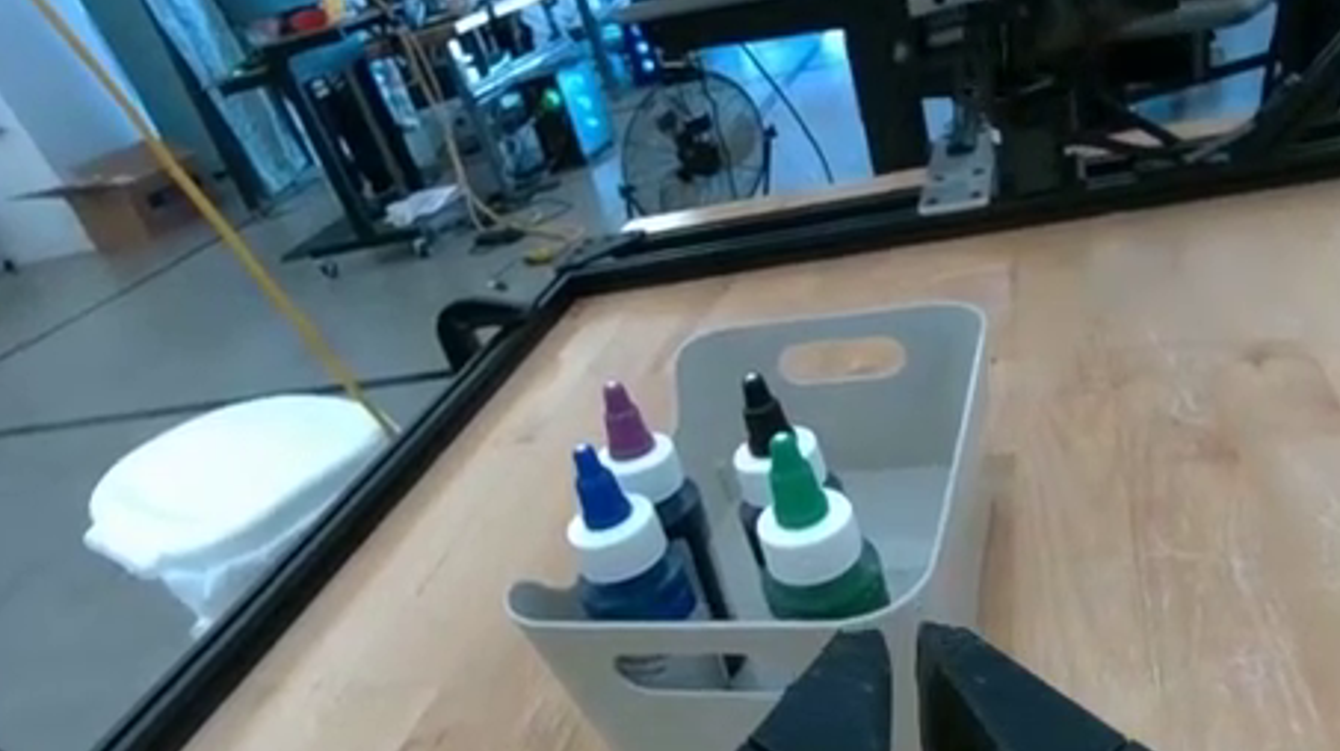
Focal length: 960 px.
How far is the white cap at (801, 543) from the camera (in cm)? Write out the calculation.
Physical size ≈ 2.7 cm
Edges: (763, 557), (855, 525)
Apparent size = √((855 - 763)² + (557 - 525)²) = 97 px
Distance from the camera = focal length · physical size / apparent size = 960 · 2.7 / 97 = 26.7 cm
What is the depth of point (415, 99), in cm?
399.5
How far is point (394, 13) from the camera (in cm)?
377.4
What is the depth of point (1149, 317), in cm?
53.8
